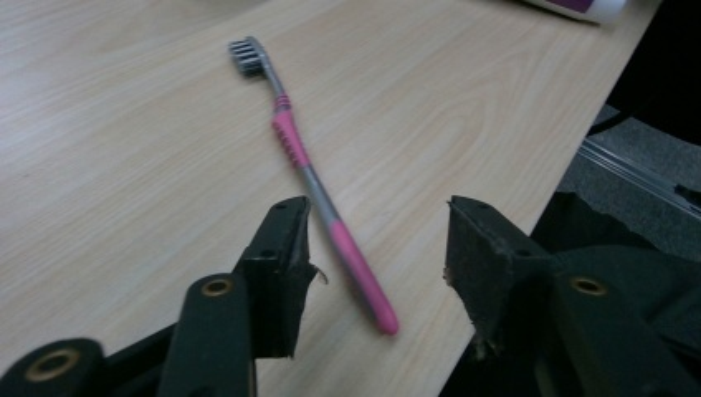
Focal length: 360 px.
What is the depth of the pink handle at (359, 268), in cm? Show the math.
Physical size ≈ 4.9 cm
Edge pixels: (334, 221), (393, 332)
Size in the image = √((393 - 334)² + (332 - 221)²) = 126 px
Depth = focal length · physical size / size in the image = 360 · 4.9 / 126 = 14.0 cm
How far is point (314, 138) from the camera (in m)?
0.187
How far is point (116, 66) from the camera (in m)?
0.197
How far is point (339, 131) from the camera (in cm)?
19.3
